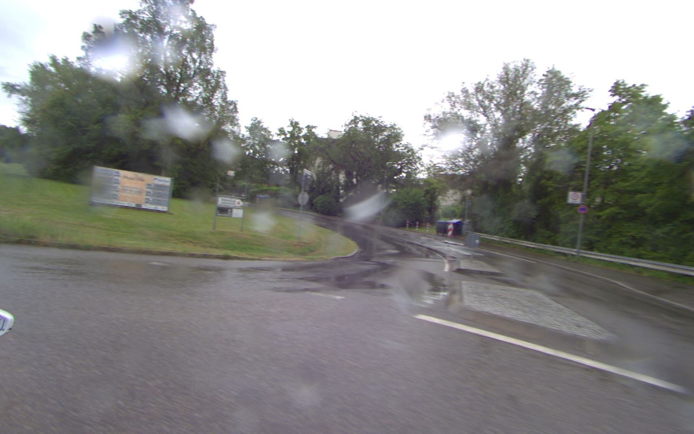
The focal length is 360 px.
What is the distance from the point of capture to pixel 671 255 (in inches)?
625

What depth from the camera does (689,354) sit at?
540 centimetres

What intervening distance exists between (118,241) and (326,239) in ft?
40.4

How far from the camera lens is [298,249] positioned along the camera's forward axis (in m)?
15.9

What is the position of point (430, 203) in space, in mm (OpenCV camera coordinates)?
(9800, -2633, 42823)

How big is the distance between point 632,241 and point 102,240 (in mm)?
22664

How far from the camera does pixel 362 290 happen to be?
25.5 ft

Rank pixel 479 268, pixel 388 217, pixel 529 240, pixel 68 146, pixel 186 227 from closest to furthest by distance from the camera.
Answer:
pixel 479 268, pixel 186 227, pixel 529 240, pixel 388 217, pixel 68 146

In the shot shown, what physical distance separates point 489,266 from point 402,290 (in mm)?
7025

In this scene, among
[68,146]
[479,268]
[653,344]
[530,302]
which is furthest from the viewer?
[68,146]

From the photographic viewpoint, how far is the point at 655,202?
16053 mm

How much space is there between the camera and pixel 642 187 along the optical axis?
17430mm

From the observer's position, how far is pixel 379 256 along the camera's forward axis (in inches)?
650

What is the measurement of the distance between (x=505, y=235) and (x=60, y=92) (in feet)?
186

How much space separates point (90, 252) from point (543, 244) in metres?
25.1

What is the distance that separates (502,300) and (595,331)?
1.77 m

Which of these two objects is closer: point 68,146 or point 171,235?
point 171,235

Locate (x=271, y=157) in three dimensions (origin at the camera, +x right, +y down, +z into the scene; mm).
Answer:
(-14881, -12865, 68931)

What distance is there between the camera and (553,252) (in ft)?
72.4

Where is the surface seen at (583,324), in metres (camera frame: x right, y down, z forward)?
(4.00, 1.59, 6.07)

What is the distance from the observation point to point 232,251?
12.5 m

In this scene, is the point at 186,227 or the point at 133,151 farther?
the point at 133,151

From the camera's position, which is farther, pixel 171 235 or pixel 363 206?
pixel 363 206
